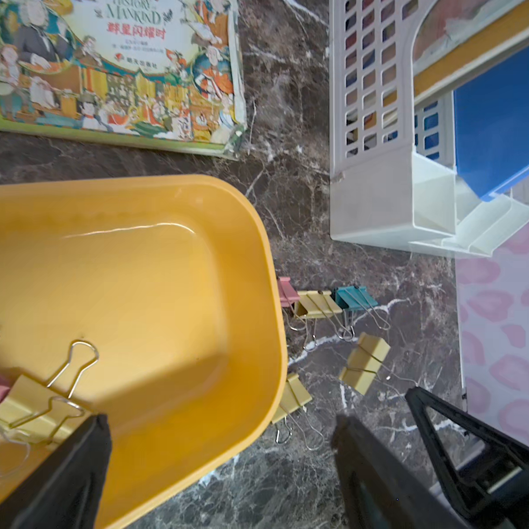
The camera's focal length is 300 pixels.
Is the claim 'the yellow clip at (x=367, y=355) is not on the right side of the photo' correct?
No

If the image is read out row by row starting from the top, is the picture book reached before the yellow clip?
Yes

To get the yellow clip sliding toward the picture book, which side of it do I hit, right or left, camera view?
Right

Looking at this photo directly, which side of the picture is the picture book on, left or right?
Left

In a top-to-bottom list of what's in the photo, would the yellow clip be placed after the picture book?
Yes

